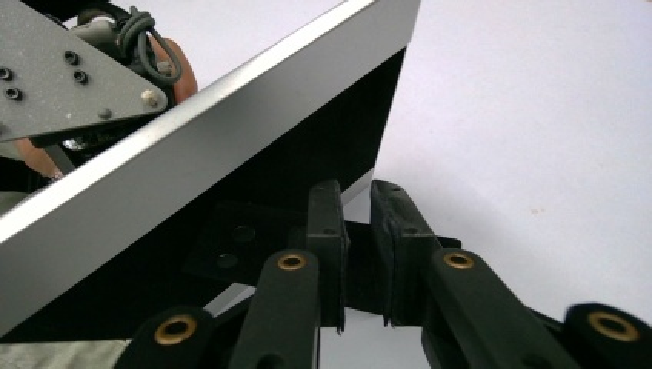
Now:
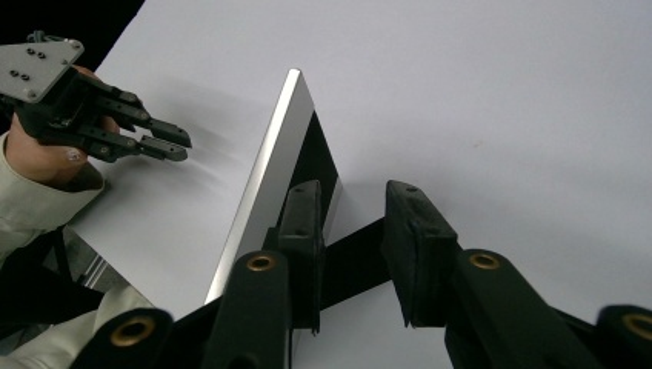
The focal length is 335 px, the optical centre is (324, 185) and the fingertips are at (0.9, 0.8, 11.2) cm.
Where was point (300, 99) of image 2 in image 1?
[384, 15]
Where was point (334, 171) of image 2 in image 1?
[367, 165]
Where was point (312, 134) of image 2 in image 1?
[380, 79]
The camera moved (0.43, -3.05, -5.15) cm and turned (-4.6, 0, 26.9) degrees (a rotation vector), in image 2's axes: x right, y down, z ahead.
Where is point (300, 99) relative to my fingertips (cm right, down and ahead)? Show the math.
In image 1: (384, 15)
Lens distortion: small
Without the rotation = (384, 15) rotated by (4.6, 0, -26.9) degrees = (293, -29)
Shift in y = -29 - 99 = -128 px
Pixels from centre = -29 - 185 = -214 px
Depth = (focal length · move down - pixels from centre · move ahead) / shift = (335 · (-3.05) - (-214) · (-5.15)) / (-128) = (-1021.75 - 1102.1) / (-128) = -2123.85 / (-128) = 16.6 cm
Right of the camera = (x - centre x) · depth / focal length = (300 - 324) · 16.6 / 335 = -1.2 cm
Down from the camera = (y - centre y) · depth / focal length = (99 - 185) · 16.6 / 335 = -4.3 cm
From the fingertips = (right, down, depth) - fingertips = (-1.2, -4.3, 16.6) - (0.9, 0.8, 11.2) = (-2.1, -5.1, 5.4) cm
If I closed now, would that point be between the fingertips? no
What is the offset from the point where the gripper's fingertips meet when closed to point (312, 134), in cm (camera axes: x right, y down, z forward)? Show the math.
In image 1: (380, 79)
Lens distortion: small
Without the rotation = (380, 79) rotated by (4.6, 0, -26.9) degrees = (320, 35)
Shift in y = 35 - 134 = -99 px
Pixels from centre = 35 - 185 = -150 px
Depth = (focal length · move down - pixels from centre · move ahead) / shift = (335 · (-3.05) - (-150) · (-5.15)) / (-99) = (-1021.75 - 772.5) / (-99) = -1794.25 / (-99) = 18.1 cm
Right of the camera = (x - centre x) · depth / focal length = (312 - 324) · 18.1 / 335 = -0.6 cm
Down from the camera = (y - centre y) · depth / focal length = (134 - 185) · 18.1 / 335 = -2.8 cm
From the fingertips = (right, down, depth) - fingertips = (-0.6, -2.8, 18.1) - (0.9, 0.8, 11.2) = (-1.5, -3.6, 6.9) cm
If I closed now, would that point be between the fingertips? no
